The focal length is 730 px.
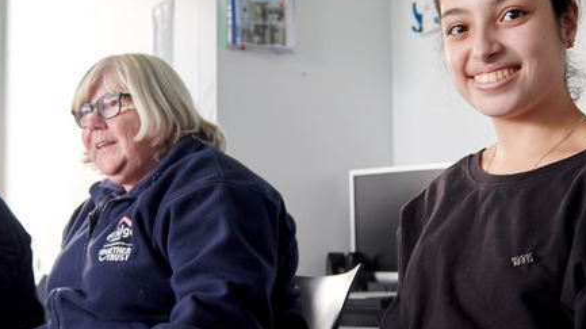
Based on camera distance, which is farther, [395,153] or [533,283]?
[395,153]

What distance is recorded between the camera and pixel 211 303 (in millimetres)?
1223

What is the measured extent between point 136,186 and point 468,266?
80 centimetres

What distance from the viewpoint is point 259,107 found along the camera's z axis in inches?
113

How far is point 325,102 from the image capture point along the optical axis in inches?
119

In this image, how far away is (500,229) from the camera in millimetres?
957

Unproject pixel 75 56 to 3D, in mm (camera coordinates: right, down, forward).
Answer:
(-1333, -662, 4383)

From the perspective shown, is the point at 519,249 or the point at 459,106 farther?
the point at 459,106

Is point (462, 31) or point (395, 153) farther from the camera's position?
point (395, 153)

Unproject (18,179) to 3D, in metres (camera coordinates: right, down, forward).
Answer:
(-2.05, 0.11, 5.35)

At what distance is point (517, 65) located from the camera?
98 cm

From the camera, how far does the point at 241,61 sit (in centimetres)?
284

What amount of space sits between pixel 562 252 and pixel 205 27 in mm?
2249

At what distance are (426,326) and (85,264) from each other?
802 millimetres

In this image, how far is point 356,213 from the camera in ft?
9.37

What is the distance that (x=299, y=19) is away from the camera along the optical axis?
295 centimetres

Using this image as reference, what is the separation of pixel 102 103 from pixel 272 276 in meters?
0.61

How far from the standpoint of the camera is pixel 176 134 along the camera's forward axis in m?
1.60

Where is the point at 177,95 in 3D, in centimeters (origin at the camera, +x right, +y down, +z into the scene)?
(-26, -16, 163)

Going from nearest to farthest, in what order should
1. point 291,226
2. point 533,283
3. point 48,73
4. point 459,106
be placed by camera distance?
1. point 533,283
2. point 291,226
3. point 459,106
4. point 48,73

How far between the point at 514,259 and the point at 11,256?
5.22 feet

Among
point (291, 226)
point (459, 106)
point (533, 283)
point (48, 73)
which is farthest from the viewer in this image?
point (48, 73)

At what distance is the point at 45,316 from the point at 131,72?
968 millimetres
